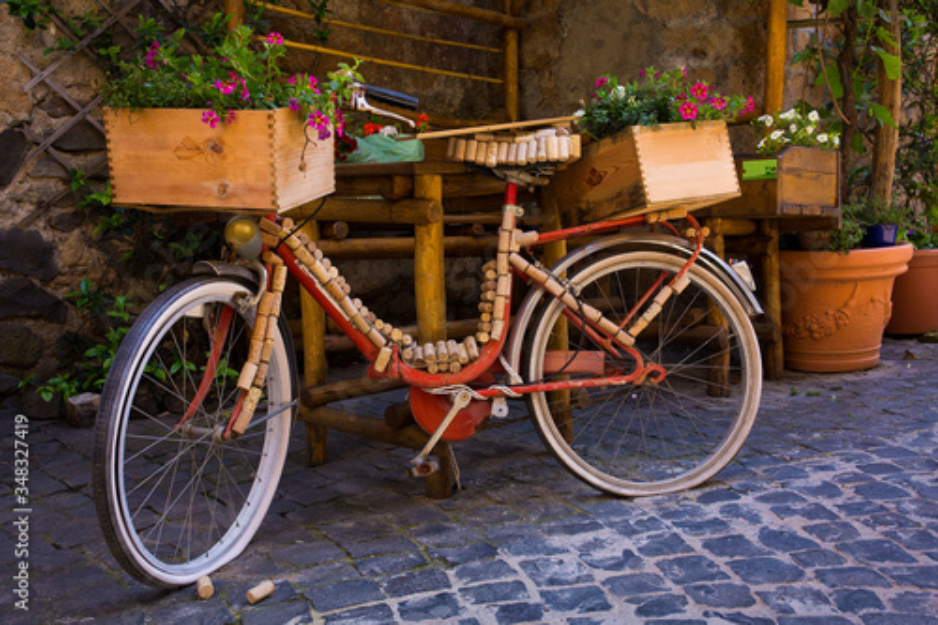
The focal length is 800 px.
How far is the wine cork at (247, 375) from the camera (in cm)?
206.2
